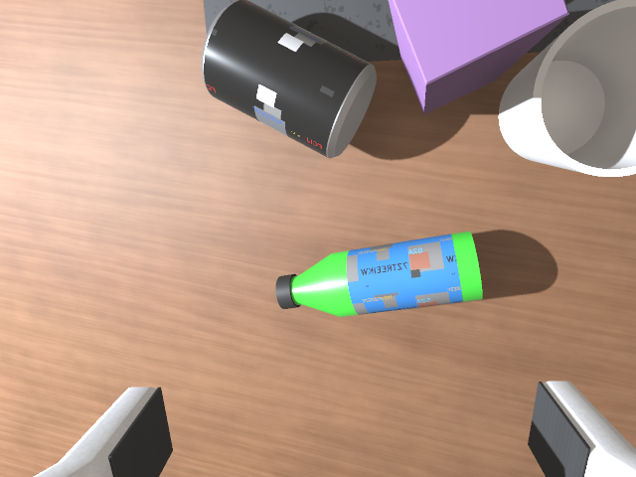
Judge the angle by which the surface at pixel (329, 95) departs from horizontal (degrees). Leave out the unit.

6

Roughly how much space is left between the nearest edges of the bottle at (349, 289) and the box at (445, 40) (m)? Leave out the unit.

0.097

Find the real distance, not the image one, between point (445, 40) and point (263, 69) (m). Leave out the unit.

0.139

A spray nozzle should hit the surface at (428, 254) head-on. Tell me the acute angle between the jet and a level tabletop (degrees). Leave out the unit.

44

